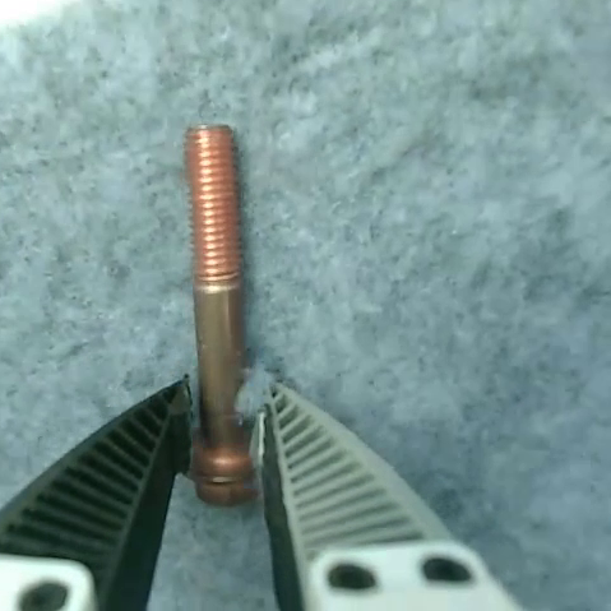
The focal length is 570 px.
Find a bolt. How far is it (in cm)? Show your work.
Pixel: (214, 292)
Edge pixels: (207, 126), (224, 505)
Apparent span = sqrt((224 - 207)**2 + (505 - 126)**2) = 379 px
True span ~ 7.3 cm
Depth = focal length * true span / apparent span = 570 * 7.3 / 379 = 11.0 cm
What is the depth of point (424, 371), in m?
0.121
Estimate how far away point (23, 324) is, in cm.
12.3
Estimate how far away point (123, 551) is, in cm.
8.2
